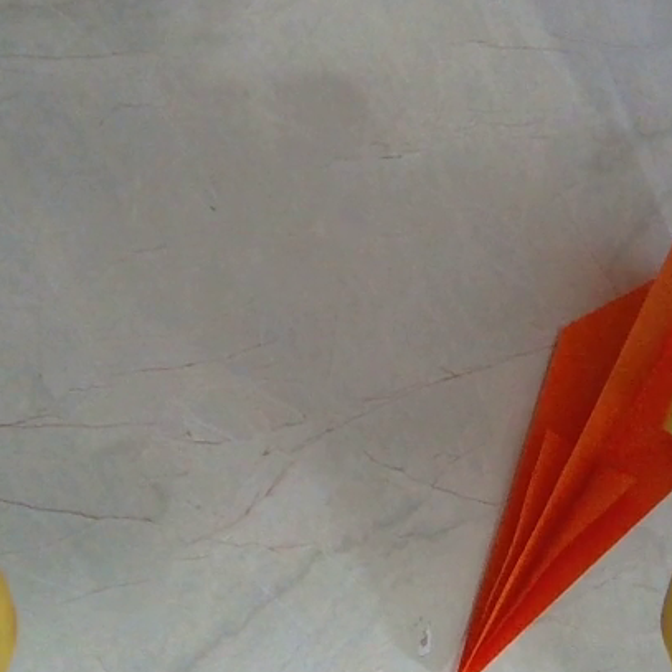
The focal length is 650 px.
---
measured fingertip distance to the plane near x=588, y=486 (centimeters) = 19.4
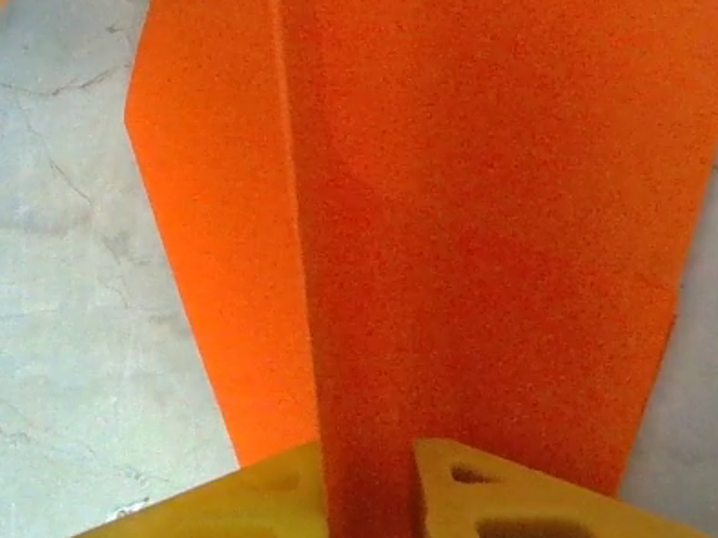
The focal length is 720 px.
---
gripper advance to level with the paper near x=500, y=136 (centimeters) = 2.0
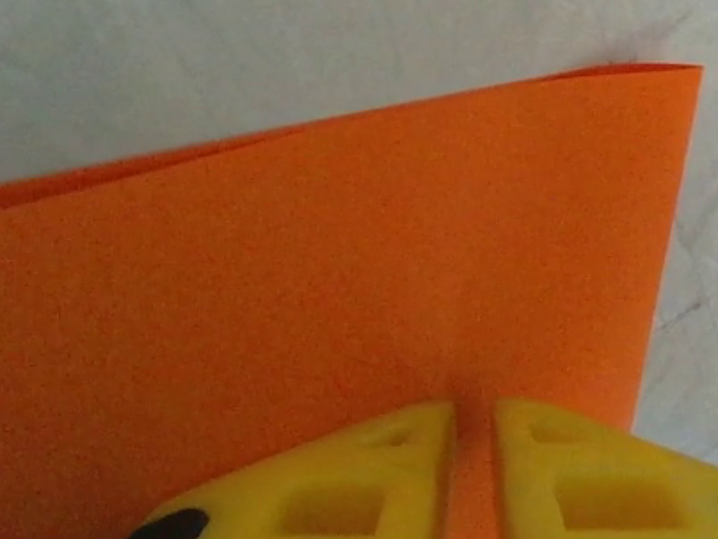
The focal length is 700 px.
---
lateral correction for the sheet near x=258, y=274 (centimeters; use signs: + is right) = -2.0
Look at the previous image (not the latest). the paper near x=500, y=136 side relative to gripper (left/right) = right
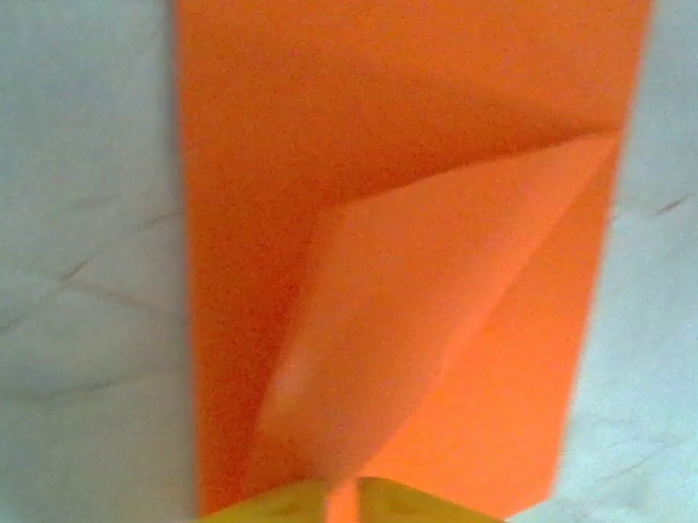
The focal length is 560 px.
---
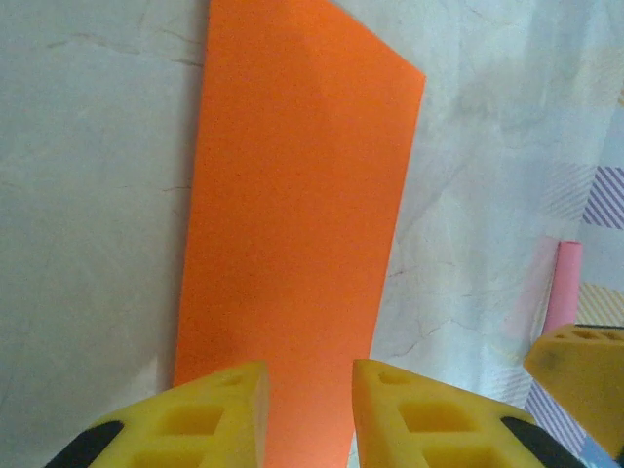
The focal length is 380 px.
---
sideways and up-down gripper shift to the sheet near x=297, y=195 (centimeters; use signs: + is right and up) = -0.3, 3.3
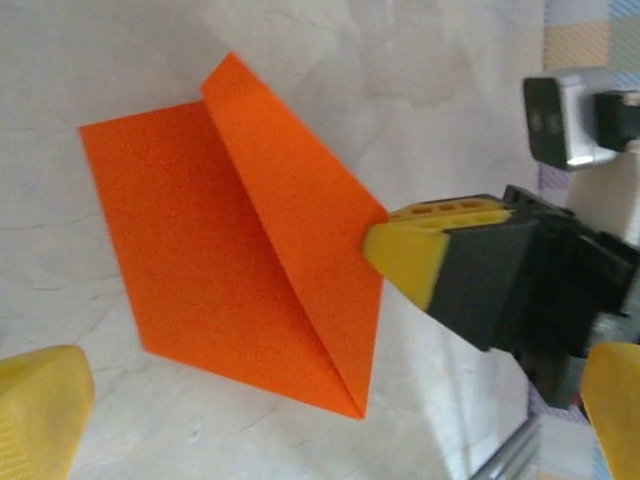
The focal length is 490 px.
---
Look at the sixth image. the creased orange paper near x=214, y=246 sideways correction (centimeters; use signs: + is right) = -5.2
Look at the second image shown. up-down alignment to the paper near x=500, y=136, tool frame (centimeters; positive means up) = 4.0
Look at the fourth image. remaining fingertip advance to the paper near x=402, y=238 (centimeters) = 2.4
